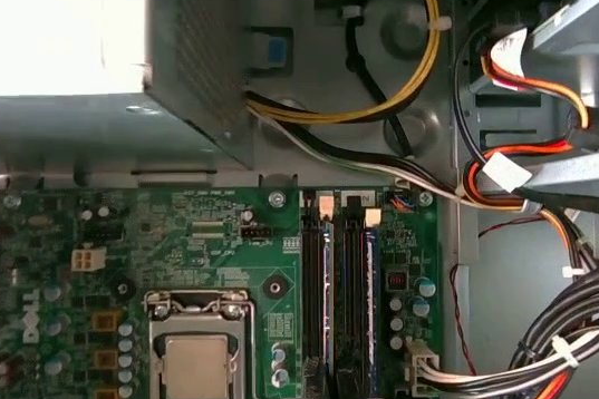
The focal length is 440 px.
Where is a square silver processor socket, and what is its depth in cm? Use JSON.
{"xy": [196, 359], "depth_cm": 21.1}
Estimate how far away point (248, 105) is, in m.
0.205
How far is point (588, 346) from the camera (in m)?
0.158
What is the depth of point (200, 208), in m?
0.218
